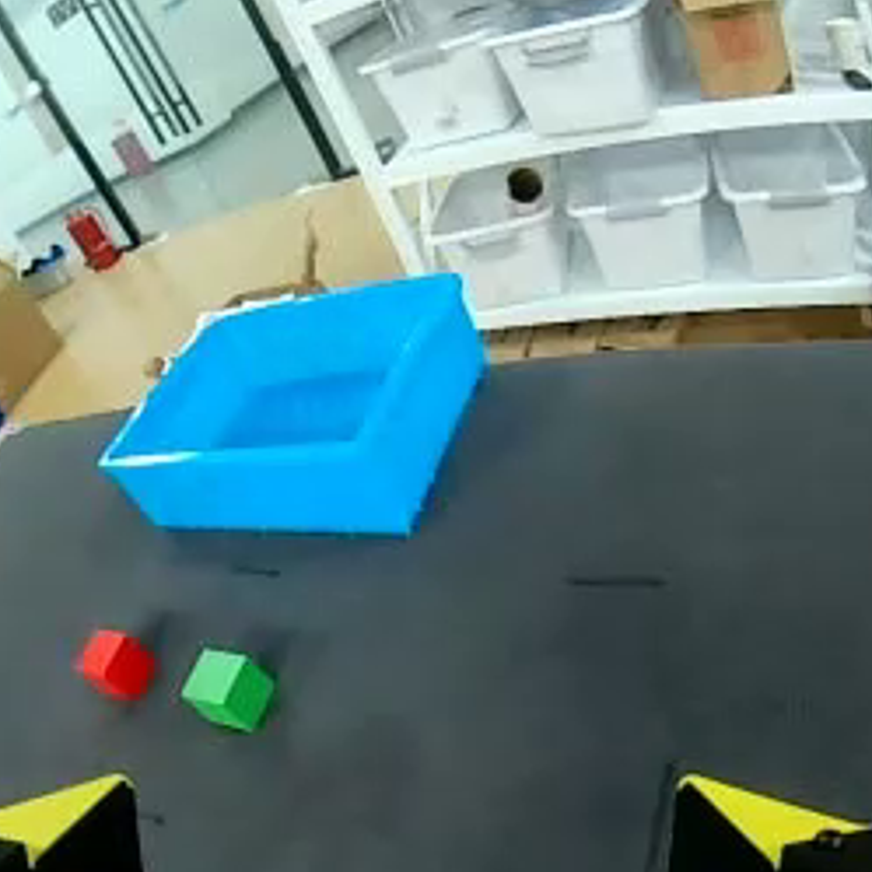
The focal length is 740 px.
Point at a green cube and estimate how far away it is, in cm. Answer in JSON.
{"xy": [232, 691], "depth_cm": 35.1}
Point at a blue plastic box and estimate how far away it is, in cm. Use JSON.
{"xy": [302, 414], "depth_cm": 54.3}
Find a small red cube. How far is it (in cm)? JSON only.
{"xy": [113, 660], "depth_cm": 40.1}
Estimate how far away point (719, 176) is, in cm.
129.6
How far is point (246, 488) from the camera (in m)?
0.432
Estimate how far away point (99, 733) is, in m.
0.402
